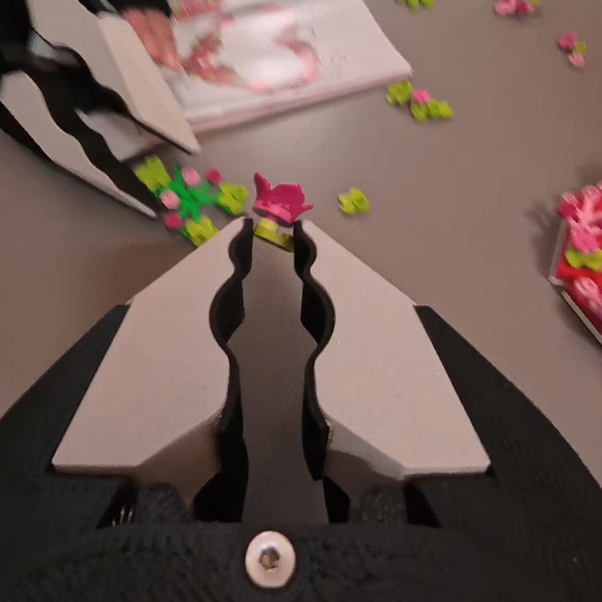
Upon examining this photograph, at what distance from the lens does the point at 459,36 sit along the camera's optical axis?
277mm

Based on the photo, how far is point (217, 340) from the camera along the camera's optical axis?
88mm

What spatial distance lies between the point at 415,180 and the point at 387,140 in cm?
3.3

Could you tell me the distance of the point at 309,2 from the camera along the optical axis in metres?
0.29

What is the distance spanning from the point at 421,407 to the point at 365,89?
235 mm

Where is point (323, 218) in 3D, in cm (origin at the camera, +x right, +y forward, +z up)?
(1.1, 21.2, 4.3)

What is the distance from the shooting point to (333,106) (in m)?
0.25

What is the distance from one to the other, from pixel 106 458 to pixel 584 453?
16.1 cm

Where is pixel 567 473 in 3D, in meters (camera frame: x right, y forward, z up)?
(0.038, 0.068, -0.024)

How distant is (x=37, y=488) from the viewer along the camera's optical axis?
62mm

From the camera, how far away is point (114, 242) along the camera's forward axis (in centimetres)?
20.9

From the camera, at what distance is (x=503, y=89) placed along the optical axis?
25.1 cm

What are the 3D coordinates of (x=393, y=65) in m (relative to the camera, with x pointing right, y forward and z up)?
(0.058, 0.263, 0.152)

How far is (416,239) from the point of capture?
0.20 metres

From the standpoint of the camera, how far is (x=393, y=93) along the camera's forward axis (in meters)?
0.25
